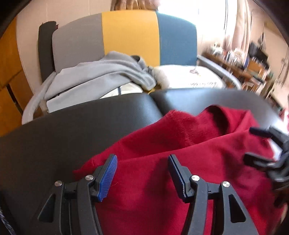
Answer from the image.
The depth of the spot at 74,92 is 414mm.
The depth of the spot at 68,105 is 400mm.
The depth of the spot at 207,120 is 194mm.
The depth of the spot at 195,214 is 42mm.
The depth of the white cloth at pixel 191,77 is 563mm.
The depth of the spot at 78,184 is 65mm.
